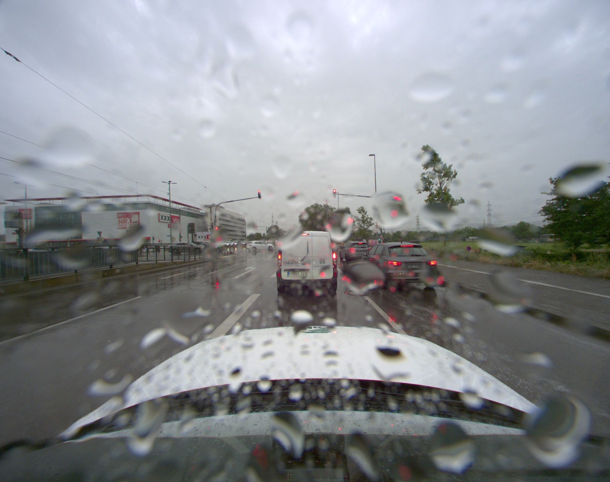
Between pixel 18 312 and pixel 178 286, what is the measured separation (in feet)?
13.0

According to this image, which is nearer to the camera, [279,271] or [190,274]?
[279,271]

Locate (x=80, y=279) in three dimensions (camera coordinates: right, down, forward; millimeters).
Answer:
(-8271, 1402, 8253)

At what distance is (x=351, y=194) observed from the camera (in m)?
23.8

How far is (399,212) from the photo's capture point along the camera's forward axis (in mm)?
22864

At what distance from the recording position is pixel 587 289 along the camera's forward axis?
556 cm

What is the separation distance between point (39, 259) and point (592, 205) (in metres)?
47.4

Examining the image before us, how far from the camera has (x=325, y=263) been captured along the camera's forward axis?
6.31 metres

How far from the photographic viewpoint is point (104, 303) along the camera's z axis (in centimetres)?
922

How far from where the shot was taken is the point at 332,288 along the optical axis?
20.4 feet

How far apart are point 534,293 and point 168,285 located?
16.0 metres

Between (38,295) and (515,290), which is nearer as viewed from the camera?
(515,290)

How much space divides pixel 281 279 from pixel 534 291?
6382 millimetres

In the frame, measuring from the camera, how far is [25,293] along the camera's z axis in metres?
6.45

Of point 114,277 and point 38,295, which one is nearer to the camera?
point 38,295

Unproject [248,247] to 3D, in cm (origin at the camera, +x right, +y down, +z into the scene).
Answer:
(-903, 120, 3383)

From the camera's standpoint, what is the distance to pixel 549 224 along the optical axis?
101ft

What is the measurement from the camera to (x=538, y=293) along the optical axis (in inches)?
218

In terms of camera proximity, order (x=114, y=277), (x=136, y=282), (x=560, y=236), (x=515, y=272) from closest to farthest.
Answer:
1. (x=515, y=272)
2. (x=114, y=277)
3. (x=136, y=282)
4. (x=560, y=236)

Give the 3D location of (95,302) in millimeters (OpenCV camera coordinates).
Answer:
(-8266, 2391, 8839)

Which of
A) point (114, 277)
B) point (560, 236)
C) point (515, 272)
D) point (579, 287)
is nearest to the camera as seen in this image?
point (579, 287)

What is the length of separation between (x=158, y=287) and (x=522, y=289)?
1565cm

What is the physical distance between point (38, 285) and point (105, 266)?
101 inches
